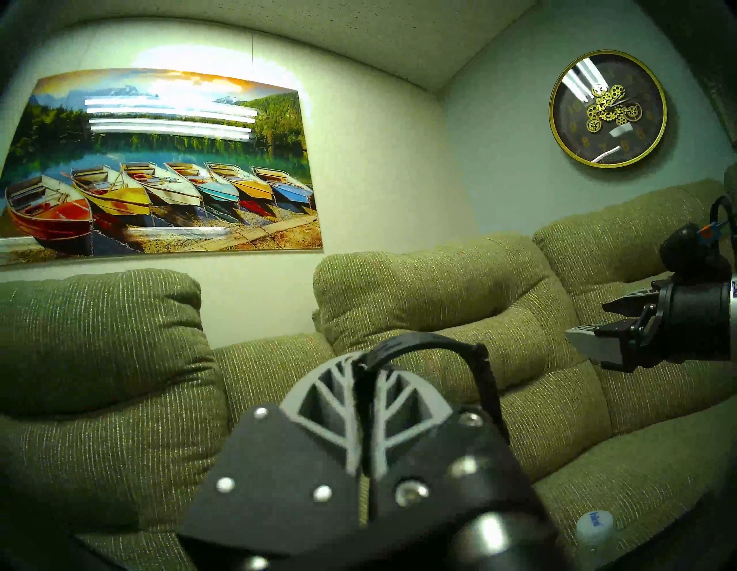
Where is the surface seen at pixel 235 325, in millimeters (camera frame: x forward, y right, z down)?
(880, -422, 134)

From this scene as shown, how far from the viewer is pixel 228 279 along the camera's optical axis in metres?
0.905

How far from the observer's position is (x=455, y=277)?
2.474 ft

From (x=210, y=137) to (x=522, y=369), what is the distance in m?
1.277

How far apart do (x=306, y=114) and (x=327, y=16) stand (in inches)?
23.08

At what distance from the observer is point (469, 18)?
1.301 metres

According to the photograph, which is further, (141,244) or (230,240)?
(230,240)

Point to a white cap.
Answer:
(594, 525)

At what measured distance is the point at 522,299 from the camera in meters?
0.773

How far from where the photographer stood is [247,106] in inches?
42.63

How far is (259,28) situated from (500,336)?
1768 millimetres

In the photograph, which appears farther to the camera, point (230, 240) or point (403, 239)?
point (403, 239)

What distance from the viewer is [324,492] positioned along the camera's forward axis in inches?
2.13

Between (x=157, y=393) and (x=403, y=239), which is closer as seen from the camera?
(x=157, y=393)

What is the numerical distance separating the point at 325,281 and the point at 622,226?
0.895 m

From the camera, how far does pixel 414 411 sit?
90mm

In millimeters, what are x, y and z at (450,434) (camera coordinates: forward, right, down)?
(70, 22, 39)

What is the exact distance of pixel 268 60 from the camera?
1.197 meters
